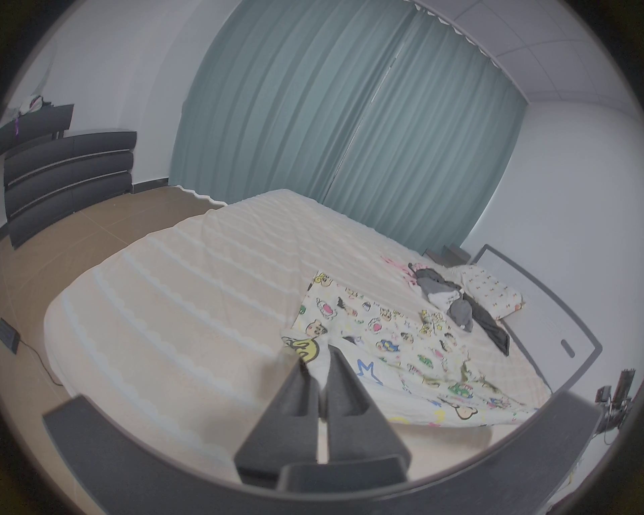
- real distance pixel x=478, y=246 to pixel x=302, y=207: 193.3 cm
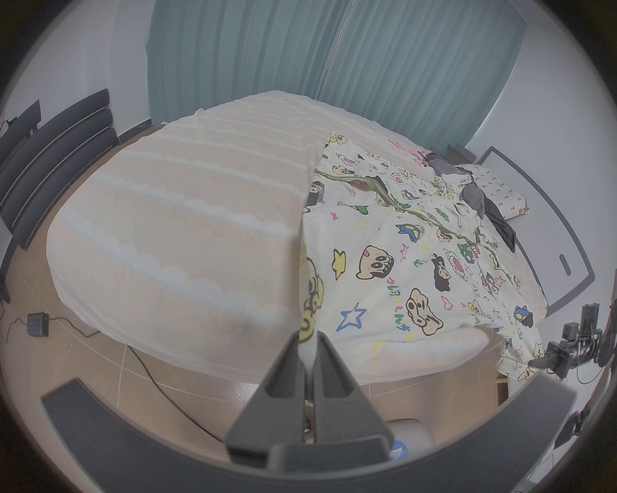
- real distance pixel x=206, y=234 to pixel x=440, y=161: 82.3 cm
